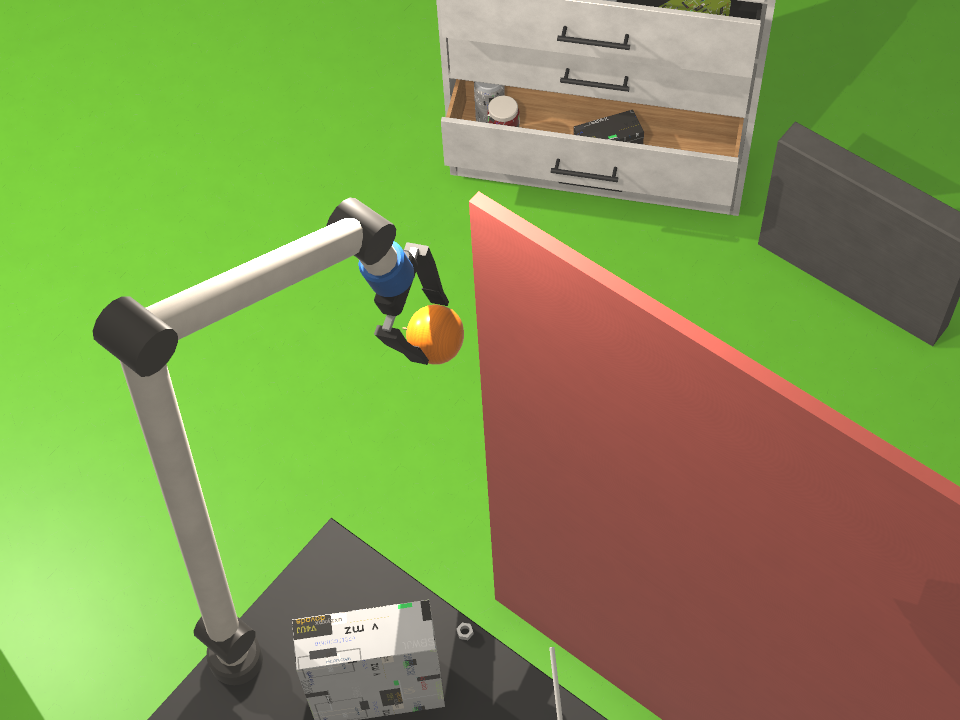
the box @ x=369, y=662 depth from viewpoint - 1.92 meters
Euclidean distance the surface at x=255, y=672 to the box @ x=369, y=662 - 0.25 meters
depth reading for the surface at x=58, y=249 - 3.65 meters
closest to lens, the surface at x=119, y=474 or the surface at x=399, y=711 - the surface at x=399, y=711
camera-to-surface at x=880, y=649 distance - 2.23 meters
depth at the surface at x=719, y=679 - 2.70 meters
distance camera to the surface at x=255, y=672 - 2.11 meters
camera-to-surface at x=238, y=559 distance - 3.24 meters
